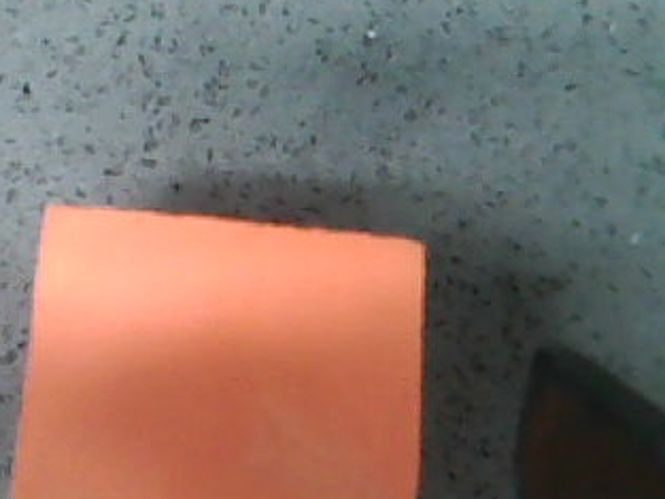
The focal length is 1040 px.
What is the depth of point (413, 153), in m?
0.23
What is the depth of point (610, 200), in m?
0.23
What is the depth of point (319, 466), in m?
0.15
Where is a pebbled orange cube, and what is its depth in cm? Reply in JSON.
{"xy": [219, 449], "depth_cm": 15.3}
